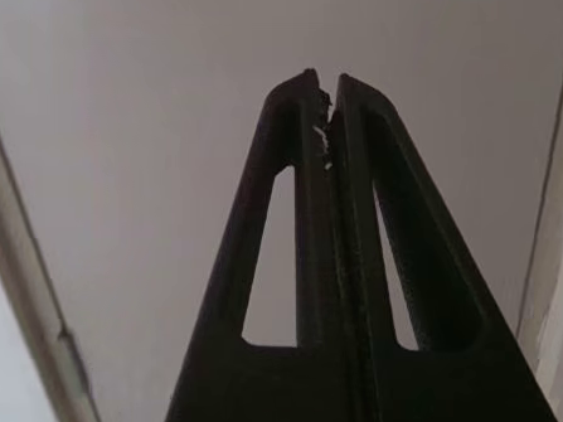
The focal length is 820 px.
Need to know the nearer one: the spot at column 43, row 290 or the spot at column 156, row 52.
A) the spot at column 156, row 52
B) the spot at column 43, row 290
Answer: A)
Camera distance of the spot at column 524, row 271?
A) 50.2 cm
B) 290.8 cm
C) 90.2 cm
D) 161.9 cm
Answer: C)
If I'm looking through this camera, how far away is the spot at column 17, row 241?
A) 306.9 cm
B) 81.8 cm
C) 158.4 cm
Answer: B)
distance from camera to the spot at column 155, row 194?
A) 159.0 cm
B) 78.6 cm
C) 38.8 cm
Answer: B)
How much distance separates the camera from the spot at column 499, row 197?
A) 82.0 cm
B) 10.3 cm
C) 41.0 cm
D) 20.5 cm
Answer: A)
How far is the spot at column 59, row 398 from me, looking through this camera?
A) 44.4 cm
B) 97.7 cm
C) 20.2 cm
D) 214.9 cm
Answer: B)
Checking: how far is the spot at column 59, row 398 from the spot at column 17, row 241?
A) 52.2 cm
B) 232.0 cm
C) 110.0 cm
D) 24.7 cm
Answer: D)
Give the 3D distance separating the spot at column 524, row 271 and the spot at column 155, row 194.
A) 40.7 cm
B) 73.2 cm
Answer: A)
